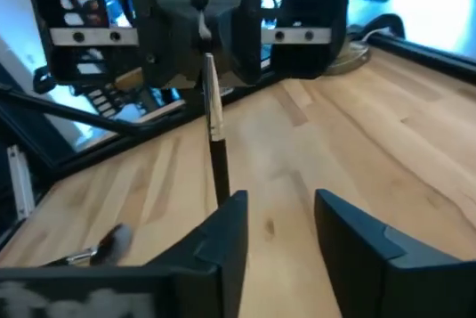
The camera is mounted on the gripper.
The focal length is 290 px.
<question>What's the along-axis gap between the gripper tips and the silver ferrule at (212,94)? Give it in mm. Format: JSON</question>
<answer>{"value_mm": 26}</answer>
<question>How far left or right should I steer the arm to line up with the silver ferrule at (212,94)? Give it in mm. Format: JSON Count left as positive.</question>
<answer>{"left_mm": 30}</answer>
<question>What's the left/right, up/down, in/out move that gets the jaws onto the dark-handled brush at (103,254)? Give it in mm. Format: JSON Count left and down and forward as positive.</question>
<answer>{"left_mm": 197, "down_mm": 177, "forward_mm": 184}</answer>
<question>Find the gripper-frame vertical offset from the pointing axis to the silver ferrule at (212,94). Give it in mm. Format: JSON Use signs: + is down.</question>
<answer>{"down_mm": -37}</answer>
